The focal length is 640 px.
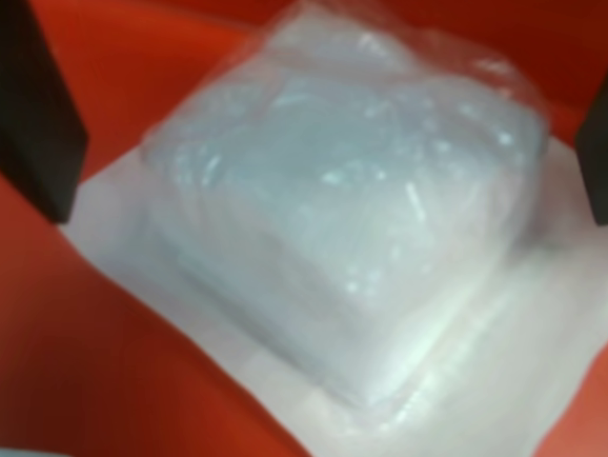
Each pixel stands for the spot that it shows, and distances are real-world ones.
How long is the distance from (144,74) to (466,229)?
0.083m

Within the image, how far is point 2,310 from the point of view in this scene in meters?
0.111

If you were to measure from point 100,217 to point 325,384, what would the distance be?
1.98 inches

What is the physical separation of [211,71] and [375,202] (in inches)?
2.66

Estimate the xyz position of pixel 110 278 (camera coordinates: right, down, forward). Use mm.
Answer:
(-33, 9, 111)

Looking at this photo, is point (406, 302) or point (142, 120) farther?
point (142, 120)

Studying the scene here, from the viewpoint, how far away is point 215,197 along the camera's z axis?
0.090 m

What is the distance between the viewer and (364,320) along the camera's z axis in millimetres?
87

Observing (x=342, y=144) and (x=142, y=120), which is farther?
(x=142, y=120)

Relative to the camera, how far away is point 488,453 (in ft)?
0.286

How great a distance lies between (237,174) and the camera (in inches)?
3.50

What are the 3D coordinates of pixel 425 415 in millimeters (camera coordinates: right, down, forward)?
(17, 27, 92)

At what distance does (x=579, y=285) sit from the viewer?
0.099 meters

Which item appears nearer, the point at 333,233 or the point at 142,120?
the point at 333,233

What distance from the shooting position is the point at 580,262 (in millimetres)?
102

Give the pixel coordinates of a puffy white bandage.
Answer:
(345, 239)

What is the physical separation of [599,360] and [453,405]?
0.083 feet

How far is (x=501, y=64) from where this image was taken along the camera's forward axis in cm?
12.4
